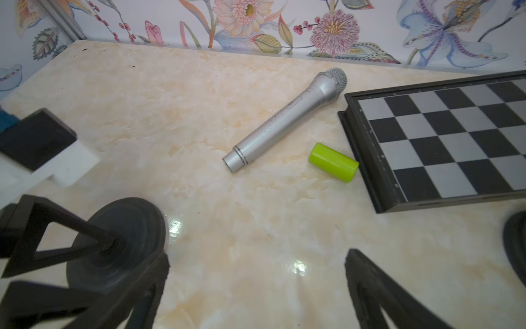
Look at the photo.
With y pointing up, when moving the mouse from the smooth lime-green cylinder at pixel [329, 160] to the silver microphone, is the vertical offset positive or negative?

Positive.

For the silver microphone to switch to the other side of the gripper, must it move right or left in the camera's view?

Left.

